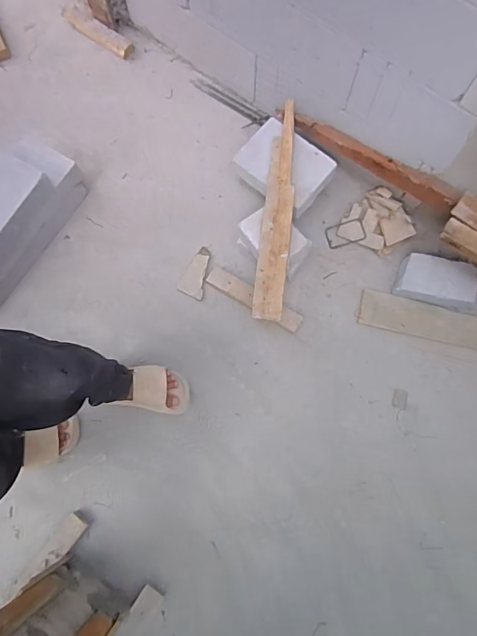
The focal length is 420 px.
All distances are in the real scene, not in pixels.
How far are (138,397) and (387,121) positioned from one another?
3.416 feet

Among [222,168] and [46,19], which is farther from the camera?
[46,19]

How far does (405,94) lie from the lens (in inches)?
42.07

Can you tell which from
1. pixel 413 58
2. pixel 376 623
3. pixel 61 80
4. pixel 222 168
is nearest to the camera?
pixel 413 58

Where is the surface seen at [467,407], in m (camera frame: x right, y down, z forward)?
(0.683, 0.268, 1.238)

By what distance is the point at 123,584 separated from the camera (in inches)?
42.95

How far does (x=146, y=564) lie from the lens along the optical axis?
1.12 m

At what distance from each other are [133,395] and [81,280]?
1.451ft

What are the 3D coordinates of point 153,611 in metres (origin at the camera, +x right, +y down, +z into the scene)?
(-0.218, 0.758, 1.071)

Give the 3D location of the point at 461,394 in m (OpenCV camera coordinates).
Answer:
(0.666, 0.227, 1.242)

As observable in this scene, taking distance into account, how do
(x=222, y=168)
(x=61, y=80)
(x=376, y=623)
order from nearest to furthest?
(x=376, y=623) → (x=222, y=168) → (x=61, y=80)

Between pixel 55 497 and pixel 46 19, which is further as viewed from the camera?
pixel 46 19

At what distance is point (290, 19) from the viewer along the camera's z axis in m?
1.14

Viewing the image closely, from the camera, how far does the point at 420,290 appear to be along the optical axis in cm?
126.0

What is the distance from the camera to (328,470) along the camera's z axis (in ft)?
3.88

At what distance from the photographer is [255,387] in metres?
1.26

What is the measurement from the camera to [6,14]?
5.755ft

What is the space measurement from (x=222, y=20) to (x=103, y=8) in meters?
0.60

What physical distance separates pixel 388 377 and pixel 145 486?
2.565ft

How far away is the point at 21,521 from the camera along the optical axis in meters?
1.15

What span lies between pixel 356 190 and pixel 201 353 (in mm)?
741

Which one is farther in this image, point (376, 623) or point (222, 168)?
point (222, 168)

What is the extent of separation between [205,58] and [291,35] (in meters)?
0.43
